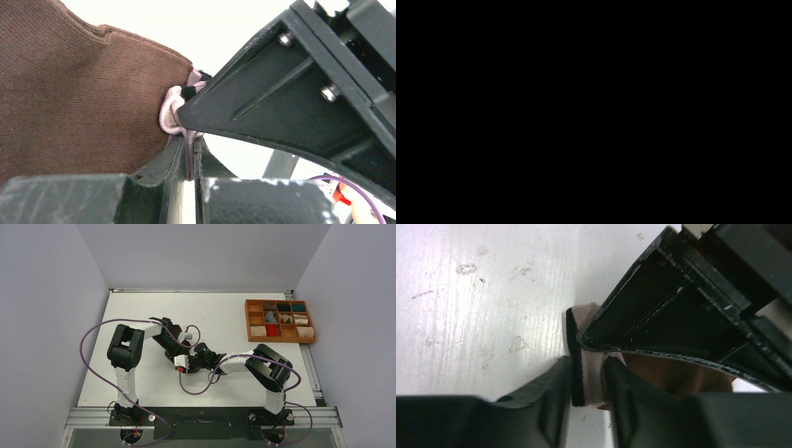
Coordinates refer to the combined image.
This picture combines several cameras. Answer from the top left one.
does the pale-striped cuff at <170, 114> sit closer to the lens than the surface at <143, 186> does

no

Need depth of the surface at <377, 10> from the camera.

2.8in

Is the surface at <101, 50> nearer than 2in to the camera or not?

no

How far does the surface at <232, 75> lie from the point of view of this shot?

4.2in

